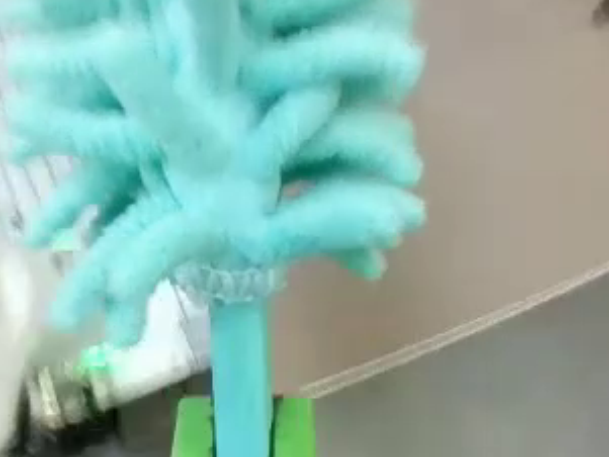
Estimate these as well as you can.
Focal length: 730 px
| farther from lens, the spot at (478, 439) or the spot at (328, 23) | the spot at (478, 439) |
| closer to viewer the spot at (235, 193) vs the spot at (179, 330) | the spot at (235, 193) |
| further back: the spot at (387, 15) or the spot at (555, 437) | the spot at (555, 437) |
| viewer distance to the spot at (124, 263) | 11.3 centimetres |
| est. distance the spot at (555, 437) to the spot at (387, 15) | 150.2 centimetres |
